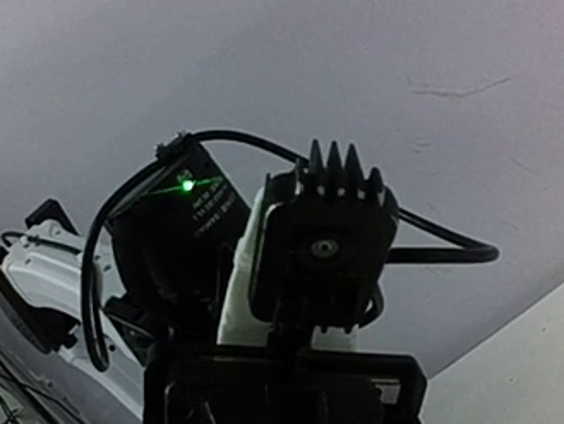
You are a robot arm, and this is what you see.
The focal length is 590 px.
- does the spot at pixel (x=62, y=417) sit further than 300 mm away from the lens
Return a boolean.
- True
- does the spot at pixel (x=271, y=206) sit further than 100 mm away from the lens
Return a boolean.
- True
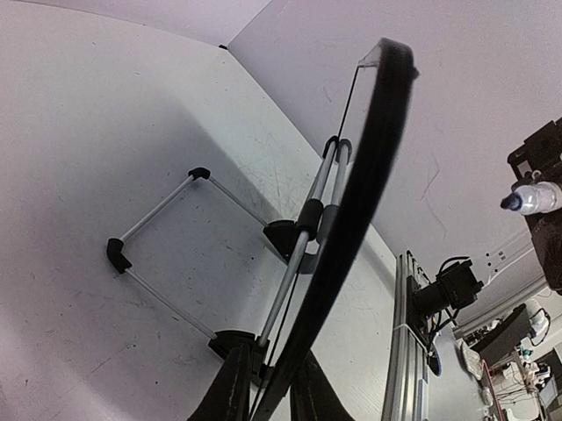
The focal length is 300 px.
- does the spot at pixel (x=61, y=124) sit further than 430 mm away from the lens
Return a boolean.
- False
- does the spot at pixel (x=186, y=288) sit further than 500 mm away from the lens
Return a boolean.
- False
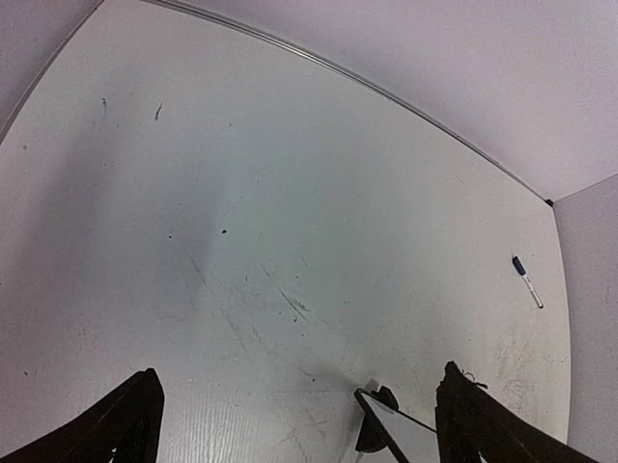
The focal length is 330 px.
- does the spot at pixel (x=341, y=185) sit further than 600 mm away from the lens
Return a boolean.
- False
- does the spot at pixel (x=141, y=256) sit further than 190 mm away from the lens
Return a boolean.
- True
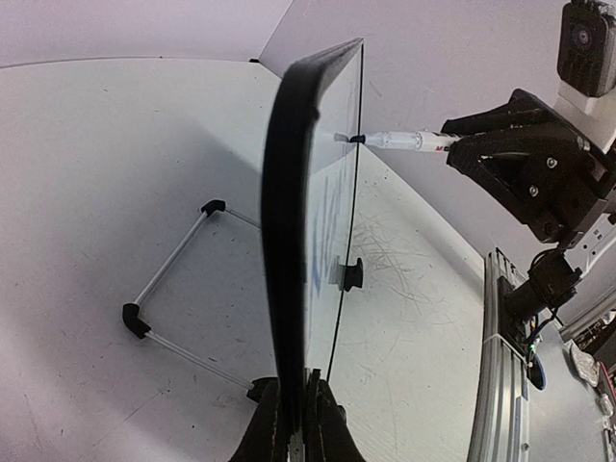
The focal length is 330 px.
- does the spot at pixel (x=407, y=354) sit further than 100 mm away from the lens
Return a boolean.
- True
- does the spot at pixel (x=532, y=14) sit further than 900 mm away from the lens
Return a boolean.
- False
